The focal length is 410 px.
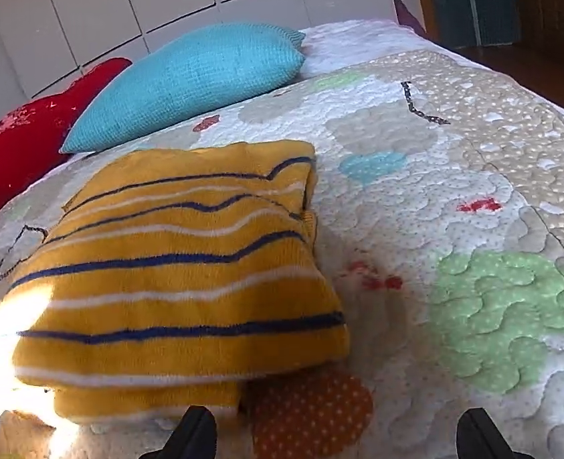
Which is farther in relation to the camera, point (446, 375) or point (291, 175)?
point (291, 175)

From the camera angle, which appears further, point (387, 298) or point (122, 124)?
point (122, 124)

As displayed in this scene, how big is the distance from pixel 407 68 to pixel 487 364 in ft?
1.49

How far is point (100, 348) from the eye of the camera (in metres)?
0.17

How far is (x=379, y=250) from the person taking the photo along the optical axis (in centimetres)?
23.2

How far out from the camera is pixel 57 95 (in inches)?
39.82

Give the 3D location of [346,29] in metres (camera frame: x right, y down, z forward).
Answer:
(0.166, -0.585, 1.082)

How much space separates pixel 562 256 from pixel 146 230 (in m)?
0.22

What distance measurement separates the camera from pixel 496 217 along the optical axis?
0.22 meters

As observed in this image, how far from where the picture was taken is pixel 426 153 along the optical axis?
308 mm

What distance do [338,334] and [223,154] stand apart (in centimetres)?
16.9

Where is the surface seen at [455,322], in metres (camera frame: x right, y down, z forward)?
(0.079, 0.041, 0.171)

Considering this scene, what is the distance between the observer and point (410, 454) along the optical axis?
5.04 inches

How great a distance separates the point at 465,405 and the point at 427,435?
0.78 inches

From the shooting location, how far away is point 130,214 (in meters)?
0.23

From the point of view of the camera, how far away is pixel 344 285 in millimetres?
217

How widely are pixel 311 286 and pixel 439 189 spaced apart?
0.14 m

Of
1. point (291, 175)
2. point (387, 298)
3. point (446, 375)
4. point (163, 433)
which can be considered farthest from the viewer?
point (291, 175)

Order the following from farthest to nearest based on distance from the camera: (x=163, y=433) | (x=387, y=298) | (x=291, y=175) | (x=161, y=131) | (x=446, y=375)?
(x=161, y=131) > (x=291, y=175) > (x=387, y=298) > (x=163, y=433) > (x=446, y=375)

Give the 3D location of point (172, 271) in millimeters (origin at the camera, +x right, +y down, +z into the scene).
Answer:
(-52, 19, 192)

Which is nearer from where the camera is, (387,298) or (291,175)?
(387,298)

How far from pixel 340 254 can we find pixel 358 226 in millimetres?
27

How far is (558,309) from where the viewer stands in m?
0.15
